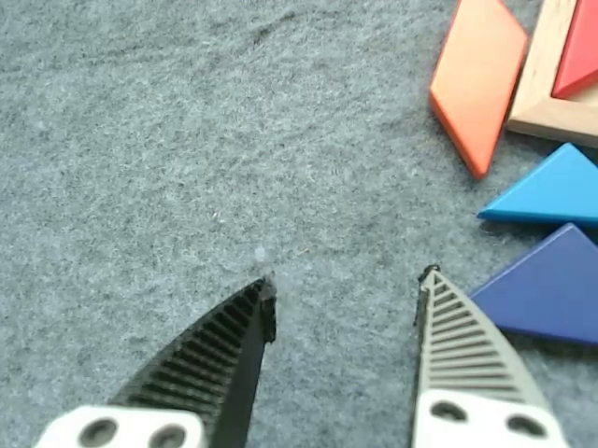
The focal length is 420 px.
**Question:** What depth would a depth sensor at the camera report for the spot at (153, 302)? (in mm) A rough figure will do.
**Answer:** 166mm

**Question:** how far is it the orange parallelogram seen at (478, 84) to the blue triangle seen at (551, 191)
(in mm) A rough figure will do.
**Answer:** 41mm

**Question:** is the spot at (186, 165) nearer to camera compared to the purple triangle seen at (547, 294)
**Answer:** nope

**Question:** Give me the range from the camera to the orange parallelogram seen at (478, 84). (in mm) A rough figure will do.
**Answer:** 139mm

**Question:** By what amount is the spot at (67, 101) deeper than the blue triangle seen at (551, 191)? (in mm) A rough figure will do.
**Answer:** 71mm

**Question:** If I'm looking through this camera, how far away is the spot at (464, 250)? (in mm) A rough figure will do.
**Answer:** 139mm

